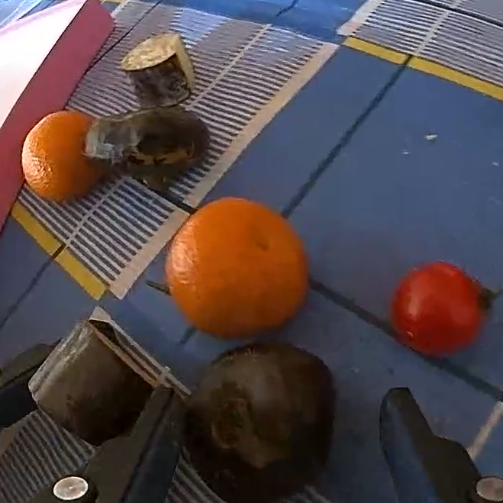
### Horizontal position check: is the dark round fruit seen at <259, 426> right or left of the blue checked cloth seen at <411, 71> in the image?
Left

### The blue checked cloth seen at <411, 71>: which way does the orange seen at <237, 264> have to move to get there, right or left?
Right

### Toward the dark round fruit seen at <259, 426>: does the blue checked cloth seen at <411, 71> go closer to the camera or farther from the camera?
Closer

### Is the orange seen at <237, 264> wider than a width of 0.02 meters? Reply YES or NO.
YES

